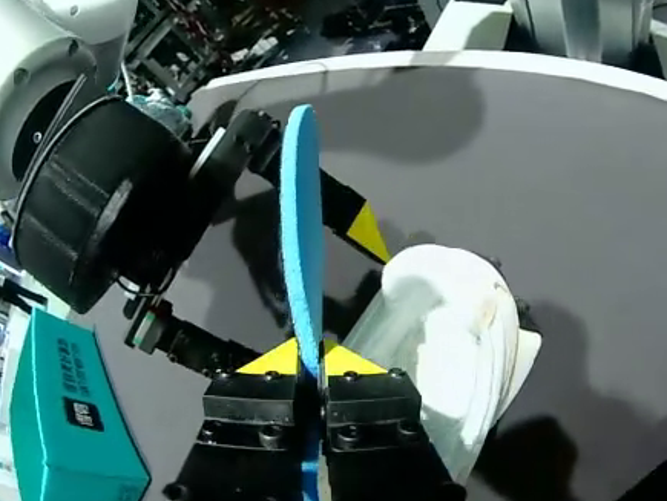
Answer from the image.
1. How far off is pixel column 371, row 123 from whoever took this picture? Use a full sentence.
Along the camera's viewing axis, pixel column 371, row 123 is 13.5 in out.
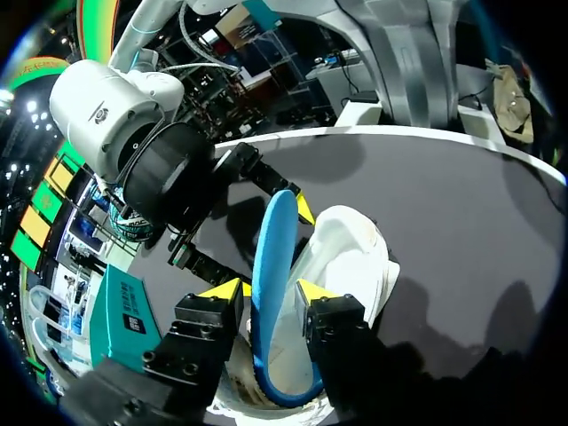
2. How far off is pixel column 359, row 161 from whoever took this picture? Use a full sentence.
Along the camera's viewing axis, pixel column 359, row 161 is 12.0 in out.
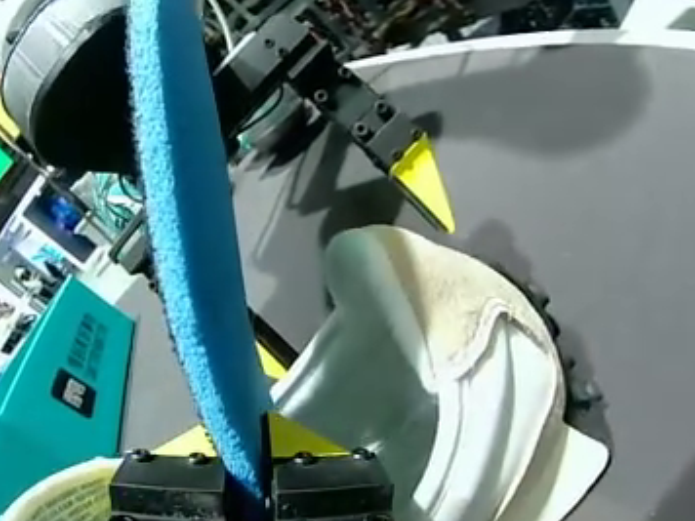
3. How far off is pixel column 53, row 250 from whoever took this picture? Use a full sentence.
Along the camera's viewing axis, pixel column 53, row 250 is 164.7 in out.
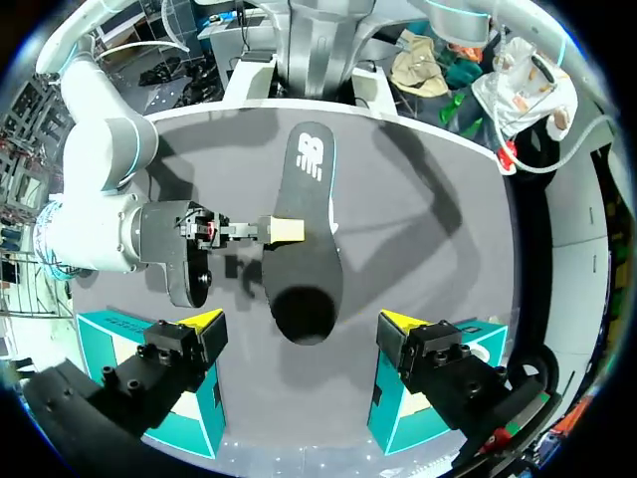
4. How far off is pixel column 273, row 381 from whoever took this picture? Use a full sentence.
Along the camera's viewing axis, pixel column 273, row 381 is 16.0 in out.
